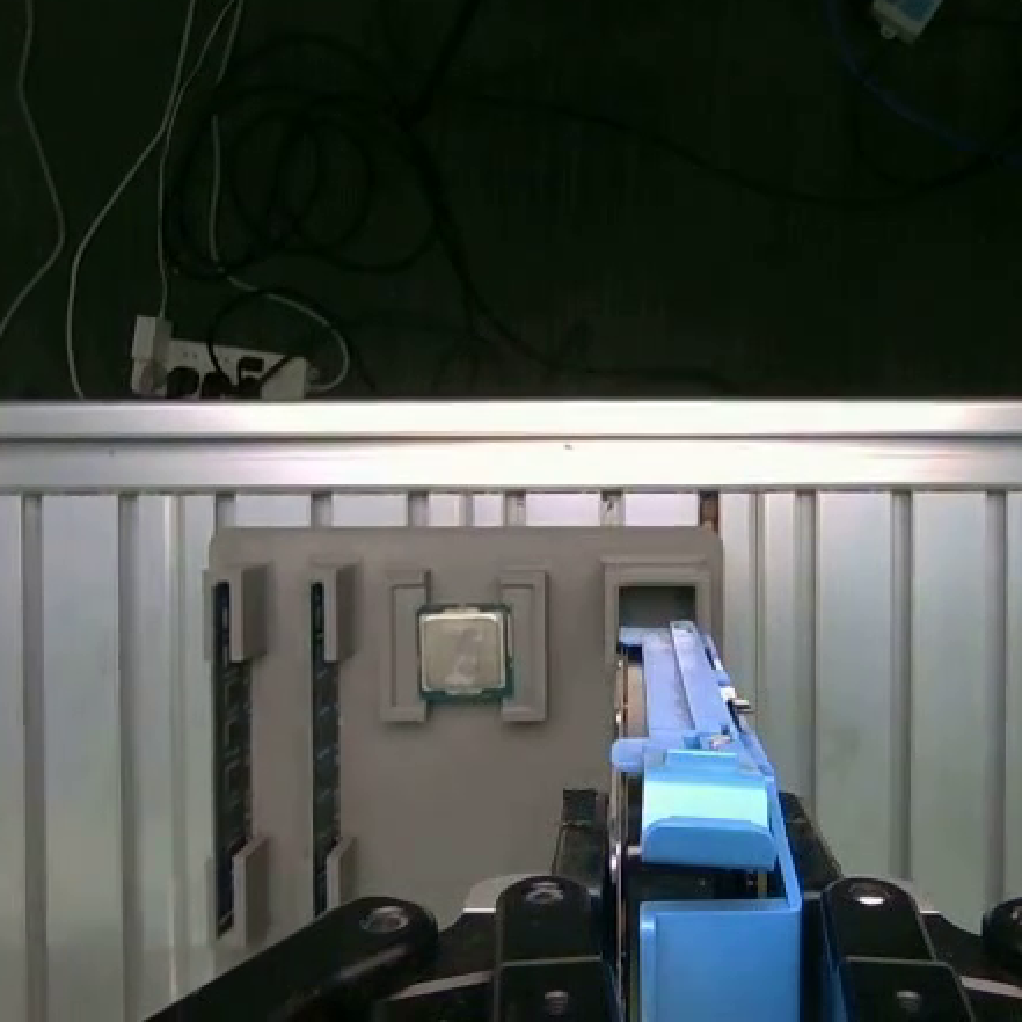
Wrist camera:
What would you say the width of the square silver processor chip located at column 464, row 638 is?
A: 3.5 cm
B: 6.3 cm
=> A
